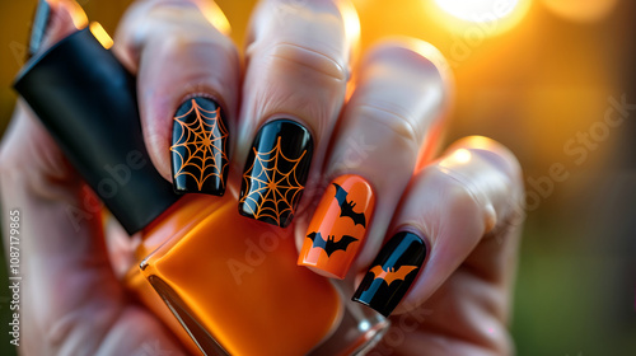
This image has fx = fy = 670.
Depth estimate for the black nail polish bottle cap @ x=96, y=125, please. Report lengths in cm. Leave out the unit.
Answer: 10.4
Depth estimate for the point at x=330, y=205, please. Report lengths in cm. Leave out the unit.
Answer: 10.9
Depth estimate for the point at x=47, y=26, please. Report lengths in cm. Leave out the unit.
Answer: 10.9
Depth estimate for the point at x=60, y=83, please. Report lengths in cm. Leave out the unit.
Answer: 10.3
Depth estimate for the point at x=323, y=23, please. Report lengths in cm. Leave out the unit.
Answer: 11.2
